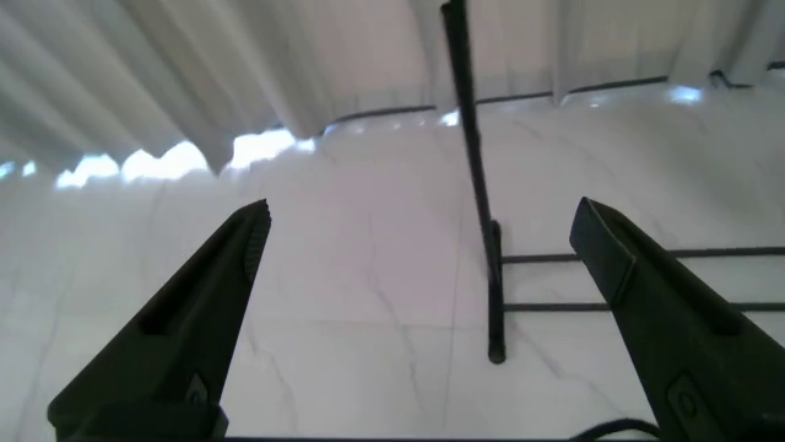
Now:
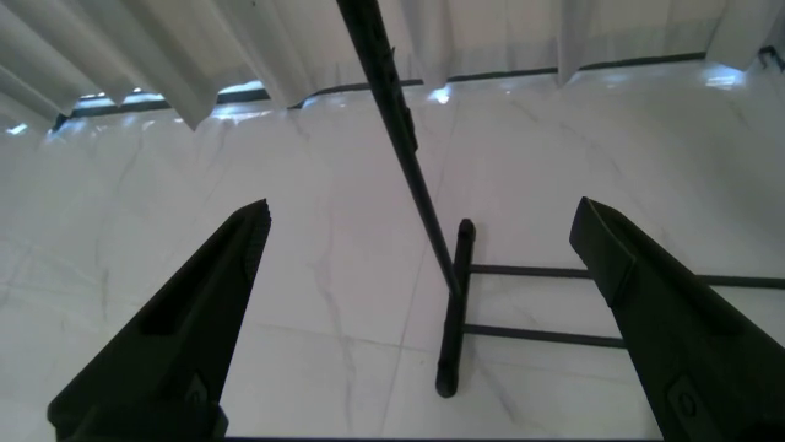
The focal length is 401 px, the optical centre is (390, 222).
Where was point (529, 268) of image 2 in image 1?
[551, 255]
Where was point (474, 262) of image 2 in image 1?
[504, 254]
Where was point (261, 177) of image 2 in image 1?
[295, 198]
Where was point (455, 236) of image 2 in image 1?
[488, 234]
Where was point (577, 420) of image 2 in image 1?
[608, 370]
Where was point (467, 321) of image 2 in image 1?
[506, 301]
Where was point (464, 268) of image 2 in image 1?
[497, 260]
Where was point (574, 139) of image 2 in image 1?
[572, 149]
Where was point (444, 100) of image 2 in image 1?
[454, 122]
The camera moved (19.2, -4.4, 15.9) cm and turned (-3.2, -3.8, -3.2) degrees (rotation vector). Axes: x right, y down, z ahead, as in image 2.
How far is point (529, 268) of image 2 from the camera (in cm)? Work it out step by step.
Same point in image 1: (551, 255)
Lens distortion: small
With the camera's turn undone = (551, 255) rotated by (3.2, 3.8, 3.2) degrees = (581, 243)
Parallax in x = 581 - 529 = 52 px
Pixels from centre = 581 - 390 = 191 px
Depth = (focal length * move right - pixels from centre * move ahead) / parallax = (401 * 19.2 - 191 * 15.9) / 52 = (7699.2 - 3036.9) / 52 = 4662.3 / 52 = 89.7 cm
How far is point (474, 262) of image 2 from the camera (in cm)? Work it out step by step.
Same point in image 1: (504, 254)
Lens distortion: small
With the camera's turn undone = (504, 254) rotated by (3.2, 3.8, 3.2) degrees = (532, 239)
Parallax in x = 532 - 474 = 58 px
Pixels from centre = 532 - 390 = 142 px
Depth = (focal length * move right - pixels from centre * move ahead) / parallax = (401 * 19.2 - 142 * 15.9) / 58 = (7699.2 - 2257.8) / 58 = 5441.4 / 58 = 93.8 cm
